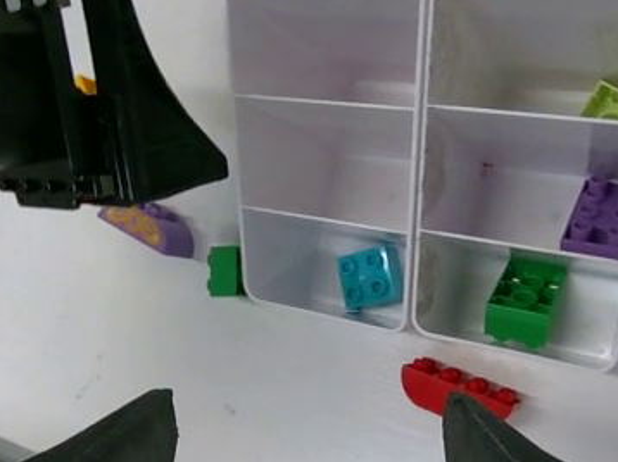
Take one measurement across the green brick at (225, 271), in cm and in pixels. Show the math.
Real span ≈ 3.0 cm
Edges: (225, 247), (225, 295)
Span in pixels = 295 − 247 = 48 px
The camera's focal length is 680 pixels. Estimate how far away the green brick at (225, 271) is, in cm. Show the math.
Depth = focal length × real span ÷ span in pixels = 680 × 3.0 ÷ 48 = 42.5 cm
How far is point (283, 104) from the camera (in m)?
0.321
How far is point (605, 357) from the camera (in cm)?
35.2
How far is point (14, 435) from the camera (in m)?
0.539
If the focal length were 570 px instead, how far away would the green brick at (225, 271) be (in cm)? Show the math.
Depth = focal length × real span ÷ span in pixels = 570 × 3.0 ÷ 48 = 35.6 cm
